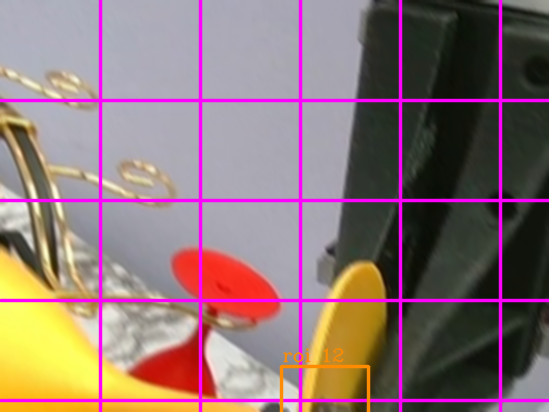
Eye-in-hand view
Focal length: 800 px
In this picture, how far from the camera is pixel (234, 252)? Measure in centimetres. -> 92.6 cm
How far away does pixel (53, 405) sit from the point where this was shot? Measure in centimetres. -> 14.4 cm
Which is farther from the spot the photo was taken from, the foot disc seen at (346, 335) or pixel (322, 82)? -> pixel (322, 82)
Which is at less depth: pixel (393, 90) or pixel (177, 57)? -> pixel (393, 90)
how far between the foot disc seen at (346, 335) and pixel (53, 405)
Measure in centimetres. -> 6.0 cm
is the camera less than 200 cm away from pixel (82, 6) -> yes
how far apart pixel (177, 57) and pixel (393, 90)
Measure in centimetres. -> 69.9 cm
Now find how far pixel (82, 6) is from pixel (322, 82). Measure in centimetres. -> 27.4 cm
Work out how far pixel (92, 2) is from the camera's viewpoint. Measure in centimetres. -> 89.6 cm
